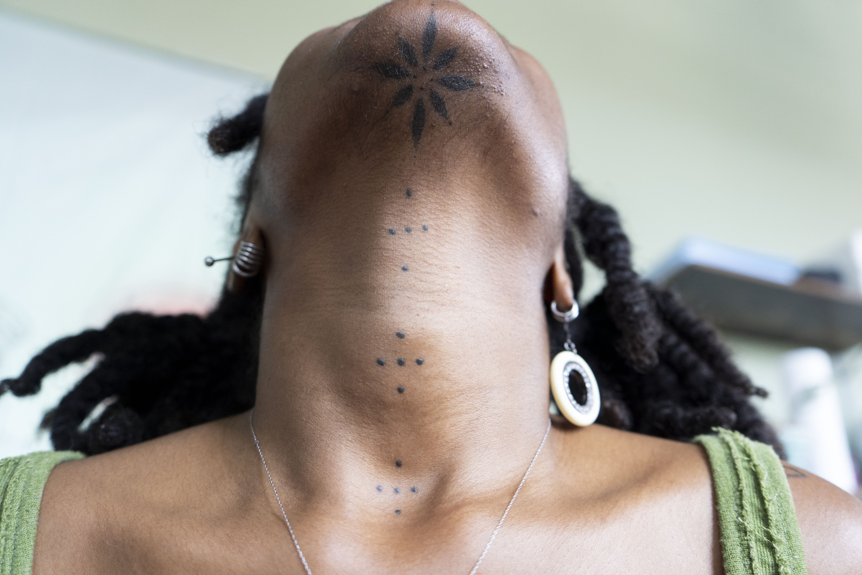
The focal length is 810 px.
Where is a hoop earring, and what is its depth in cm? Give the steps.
Pixel: (565, 375)
Opposite edges: (556, 302), (579, 426)
Apparent size = sqrt((579 - 556)^2 + (426 - 302)^2) = 126 px
Physical size: about 5.0 cm
Distance from the camera = focal length * physical size / apparent size = 810 * 5.0 / 126 = 32.1 cm
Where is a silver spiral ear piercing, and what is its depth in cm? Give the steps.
Pixel: (243, 259)
Opposite edges: (204, 263), (263, 258)
Apparent size = sqrt((263 - 204)^2 + (263 - 258)^2) = 59 px
Physical size: about 2.4 cm
Distance from the camera = focal length * physical size / apparent size = 810 * 2.4 / 59 = 32.9 cm
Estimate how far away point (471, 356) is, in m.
0.289
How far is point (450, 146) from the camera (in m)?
0.283
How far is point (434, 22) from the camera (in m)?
0.275
